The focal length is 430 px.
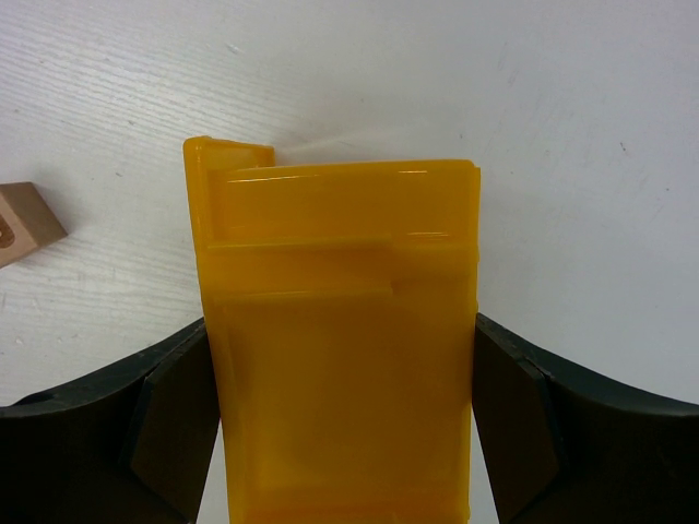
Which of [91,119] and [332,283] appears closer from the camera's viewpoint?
[332,283]

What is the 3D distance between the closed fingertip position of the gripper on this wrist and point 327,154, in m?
0.109

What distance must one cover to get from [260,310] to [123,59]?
0.153 metres

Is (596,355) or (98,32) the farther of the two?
(596,355)

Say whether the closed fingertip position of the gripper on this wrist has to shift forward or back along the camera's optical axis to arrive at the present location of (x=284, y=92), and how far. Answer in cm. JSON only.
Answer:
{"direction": "forward", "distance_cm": 6.5}

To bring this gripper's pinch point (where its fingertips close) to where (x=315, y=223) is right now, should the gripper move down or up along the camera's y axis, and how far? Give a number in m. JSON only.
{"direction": "up", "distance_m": 0.031}

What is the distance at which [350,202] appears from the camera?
0.379 ft

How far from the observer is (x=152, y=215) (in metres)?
0.215

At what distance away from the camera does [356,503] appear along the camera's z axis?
5.23 inches

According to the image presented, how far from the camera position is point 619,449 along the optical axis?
60mm

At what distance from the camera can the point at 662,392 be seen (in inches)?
12.39

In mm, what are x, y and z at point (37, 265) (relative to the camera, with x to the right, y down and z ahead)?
(-151, 3, 209)

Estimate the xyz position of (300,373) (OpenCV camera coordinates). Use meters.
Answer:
(-0.013, 0.033, 0.125)

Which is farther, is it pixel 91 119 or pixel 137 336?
pixel 137 336

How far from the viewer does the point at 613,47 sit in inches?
9.62

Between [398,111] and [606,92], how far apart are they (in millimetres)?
129

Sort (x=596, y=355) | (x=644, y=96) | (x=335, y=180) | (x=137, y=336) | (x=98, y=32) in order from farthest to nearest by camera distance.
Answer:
(x=596, y=355)
(x=644, y=96)
(x=137, y=336)
(x=98, y=32)
(x=335, y=180)

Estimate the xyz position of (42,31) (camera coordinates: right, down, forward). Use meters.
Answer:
(-0.134, -0.101, 0.188)

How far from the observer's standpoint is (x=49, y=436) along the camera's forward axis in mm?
58

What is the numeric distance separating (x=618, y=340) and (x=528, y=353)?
0.246 m

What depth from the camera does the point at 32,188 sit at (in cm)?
19.9

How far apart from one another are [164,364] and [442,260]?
0.075m

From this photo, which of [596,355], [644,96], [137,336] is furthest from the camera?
[596,355]

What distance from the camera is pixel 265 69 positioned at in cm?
21.0

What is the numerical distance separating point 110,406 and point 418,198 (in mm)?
85

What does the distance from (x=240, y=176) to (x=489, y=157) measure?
0.176 meters

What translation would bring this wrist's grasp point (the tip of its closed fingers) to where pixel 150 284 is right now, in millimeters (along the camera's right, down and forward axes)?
(-101, -8, 73)
